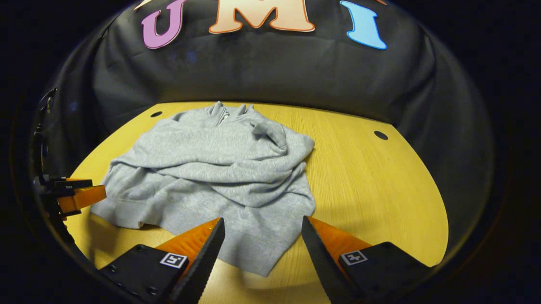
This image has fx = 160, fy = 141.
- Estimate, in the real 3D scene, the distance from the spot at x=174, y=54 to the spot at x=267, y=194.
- 26.4 inches.
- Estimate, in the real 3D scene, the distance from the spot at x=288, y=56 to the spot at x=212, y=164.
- 18.7 inches.
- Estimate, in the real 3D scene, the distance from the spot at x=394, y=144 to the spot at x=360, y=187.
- 11.9 inches.
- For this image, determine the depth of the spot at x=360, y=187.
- 9.5 inches.
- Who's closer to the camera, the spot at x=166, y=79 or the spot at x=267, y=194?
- The spot at x=267, y=194.
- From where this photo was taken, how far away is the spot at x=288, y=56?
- 17.2 inches.
